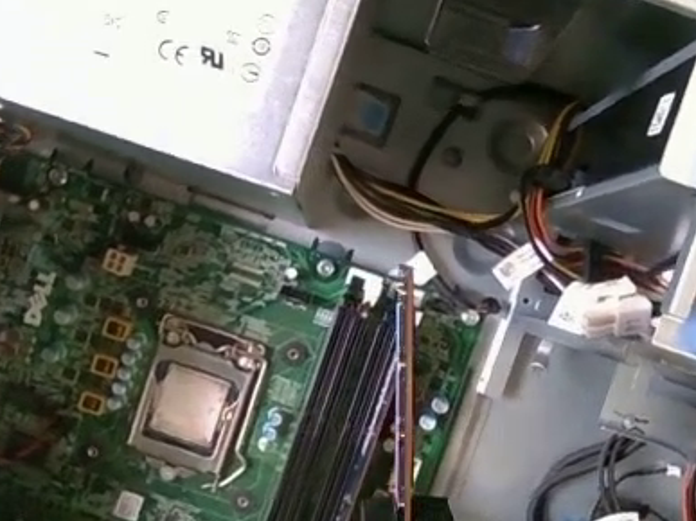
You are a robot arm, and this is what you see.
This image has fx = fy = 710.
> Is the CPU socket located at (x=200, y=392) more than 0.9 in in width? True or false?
True.
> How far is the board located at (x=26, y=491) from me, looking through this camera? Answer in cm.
33.8
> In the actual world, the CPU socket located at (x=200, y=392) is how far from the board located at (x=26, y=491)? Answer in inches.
3.9
